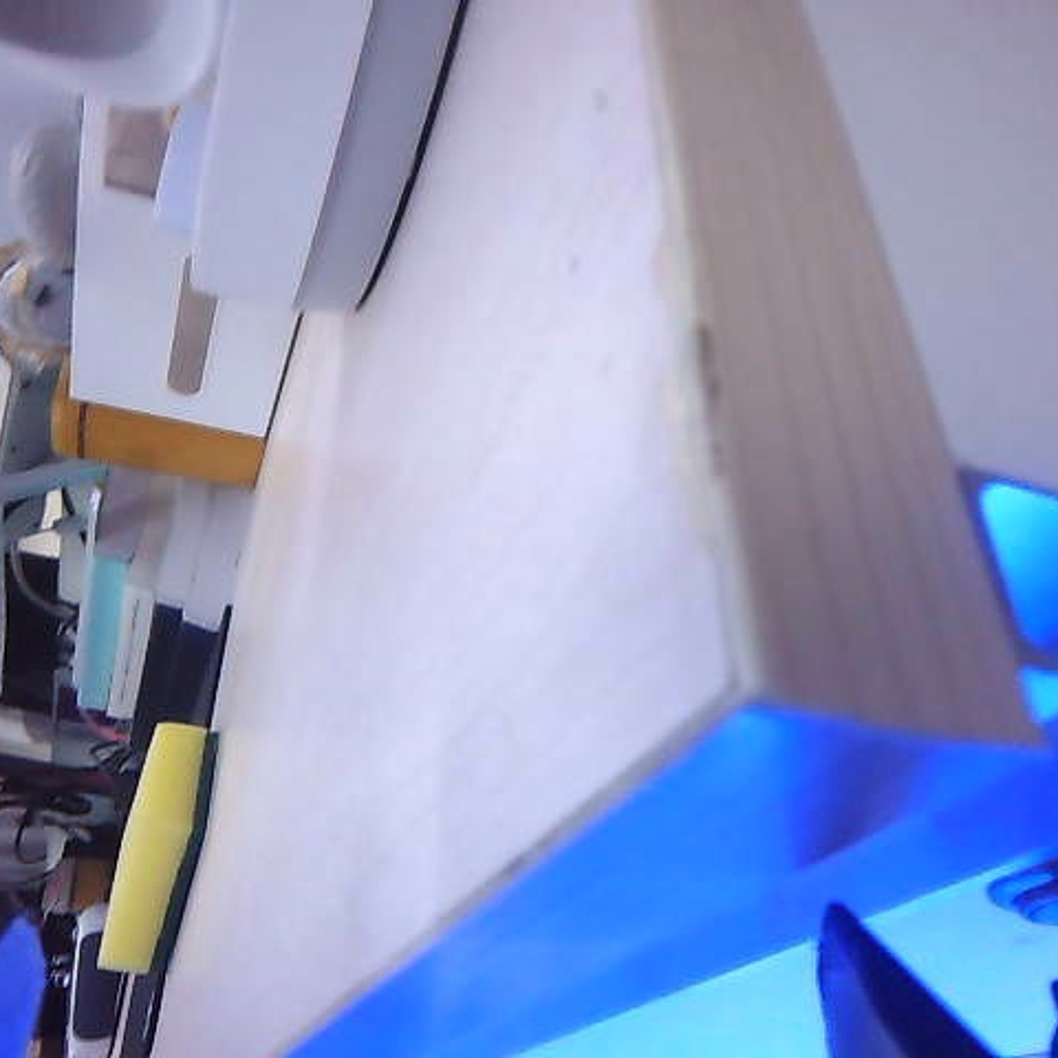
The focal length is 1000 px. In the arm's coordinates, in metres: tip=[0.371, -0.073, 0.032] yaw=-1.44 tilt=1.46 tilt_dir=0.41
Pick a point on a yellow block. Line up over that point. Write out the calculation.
Yellow block: at (162, 814)
Going straight down, the gripper lands at: (524, 932)
Offset right in the image: about -0.370 m
Offset up in the image: about 0.168 m
Image right, in the arm's axes = (cos(yaw), sin(yaw)) = (cos(-1.44), sin(-1.44)) = (0.130, -0.991)
Image up, in the arm's axes = (-sin(yaw), cos(yaw)) = (0.991, 0.130)
Move = offset right * image right + offset up * image up = -0.370 * (0.130, -0.991) + 0.168 * (0.991, 0.130) = (0.118, 0.389) m
Goal = tip + move = (0.371, -0.073) + (0.118, 0.389) = (0.489, 0.316) m
Distance to move = sqrt(0.118^2 + 0.389^2) = 0.407 m
Lined up to begin with (within 0.02 m)? 0.407 >= 0.02, so no
